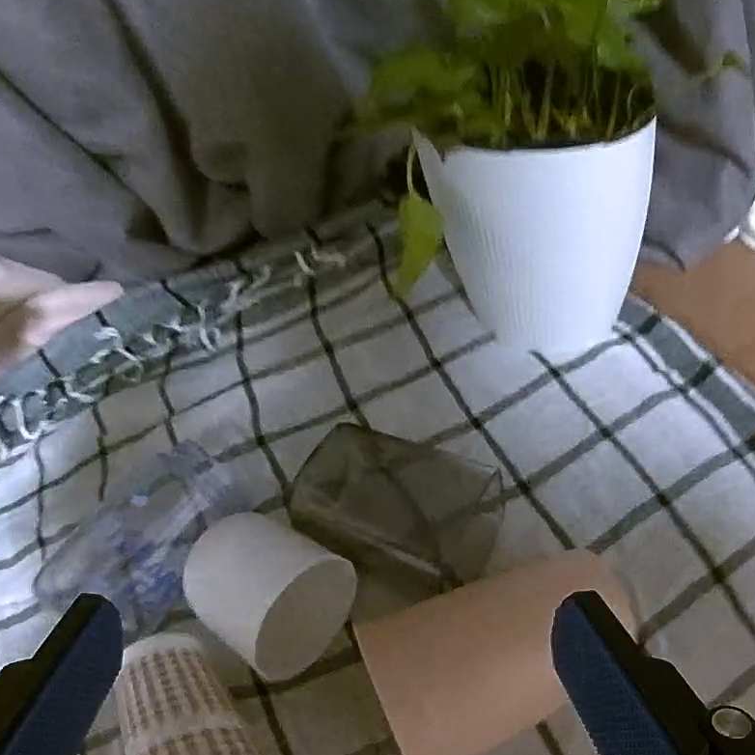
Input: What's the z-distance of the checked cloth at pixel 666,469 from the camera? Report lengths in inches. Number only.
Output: 11.5
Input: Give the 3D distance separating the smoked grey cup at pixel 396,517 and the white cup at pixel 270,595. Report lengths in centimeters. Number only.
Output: 6.7
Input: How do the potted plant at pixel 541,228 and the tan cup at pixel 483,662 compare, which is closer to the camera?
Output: tan cup
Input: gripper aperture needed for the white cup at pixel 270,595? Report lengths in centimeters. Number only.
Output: 8.4
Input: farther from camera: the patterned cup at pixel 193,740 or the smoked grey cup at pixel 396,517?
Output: smoked grey cup
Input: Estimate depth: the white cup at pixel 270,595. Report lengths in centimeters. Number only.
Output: 24.5
